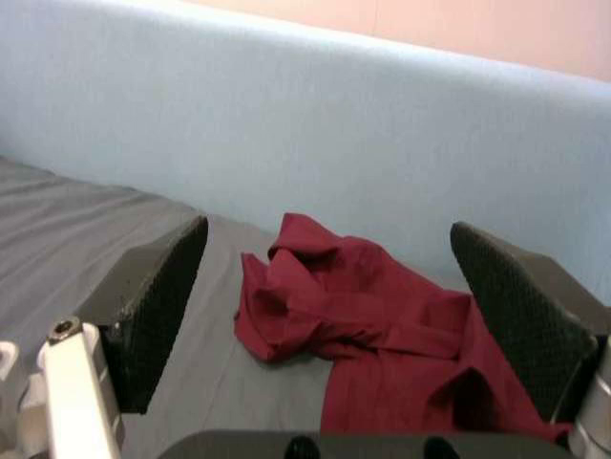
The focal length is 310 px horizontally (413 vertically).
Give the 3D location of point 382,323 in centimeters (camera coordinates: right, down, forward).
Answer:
(10.5, 9.1, 40.9)

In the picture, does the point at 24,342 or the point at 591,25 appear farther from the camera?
the point at 591,25

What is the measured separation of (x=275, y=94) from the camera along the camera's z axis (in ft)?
2.402

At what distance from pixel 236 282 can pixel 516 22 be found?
752 mm

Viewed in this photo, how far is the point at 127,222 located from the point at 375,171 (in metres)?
0.540

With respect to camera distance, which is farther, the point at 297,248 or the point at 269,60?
the point at 269,60

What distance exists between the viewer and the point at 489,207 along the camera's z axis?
0.713 metres

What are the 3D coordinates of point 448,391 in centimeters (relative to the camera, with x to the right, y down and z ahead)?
(16.4, 13.5, 34.6)

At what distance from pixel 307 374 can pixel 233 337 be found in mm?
105

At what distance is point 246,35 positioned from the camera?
71.0 centimetres

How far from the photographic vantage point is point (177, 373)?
1.174ft

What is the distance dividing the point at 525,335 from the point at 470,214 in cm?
71.7

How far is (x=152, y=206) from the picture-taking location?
716mm

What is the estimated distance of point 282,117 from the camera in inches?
29.16

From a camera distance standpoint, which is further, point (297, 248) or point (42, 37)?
point (42, 37)

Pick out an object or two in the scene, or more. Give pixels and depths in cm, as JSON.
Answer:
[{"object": "garment", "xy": [363, 325], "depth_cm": 40.1}]

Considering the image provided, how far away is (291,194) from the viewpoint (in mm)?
775

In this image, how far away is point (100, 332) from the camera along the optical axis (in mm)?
74
